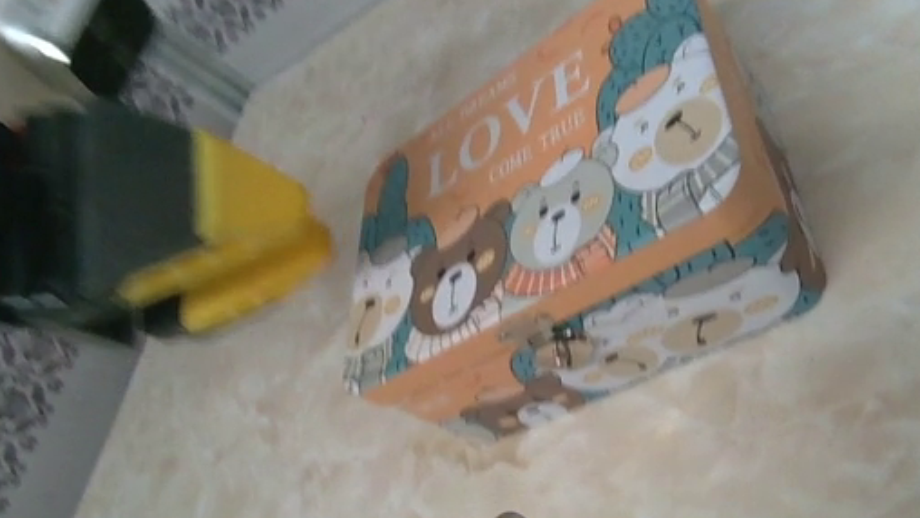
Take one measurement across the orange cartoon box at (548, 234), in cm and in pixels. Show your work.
Real size ≈ 14.1 cm
Edges: (482, 87), (619, 391)
Apparent size = √((619 − 482)² + (391 − 87)²) = 333 px
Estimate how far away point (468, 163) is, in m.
0.289
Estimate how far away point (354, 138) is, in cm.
56.4
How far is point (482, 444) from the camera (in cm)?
32.6
